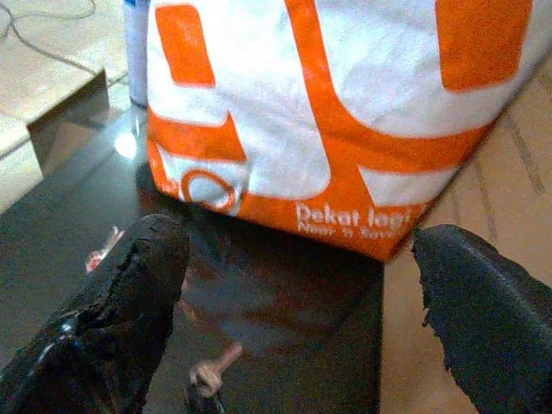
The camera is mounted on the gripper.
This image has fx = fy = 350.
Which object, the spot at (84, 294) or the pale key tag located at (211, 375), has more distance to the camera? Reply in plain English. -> When the spot at (84, 294) and the pale key tag located at (211, 375) are compared by camera distance, the farther is the pale key tag located at (211, 375).
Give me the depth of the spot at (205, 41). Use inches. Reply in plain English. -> The distance between the camera and the spot at (205, 41) comes out to 10.0 in.
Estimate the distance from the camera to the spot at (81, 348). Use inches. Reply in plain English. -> The picture puts the spot at (81, 348) at a depth of 2.3 in.
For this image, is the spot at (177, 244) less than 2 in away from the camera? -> No
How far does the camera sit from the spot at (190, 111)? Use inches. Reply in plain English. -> The estimated depth of the spot at (190, 111) from the camera is 11.5 in.
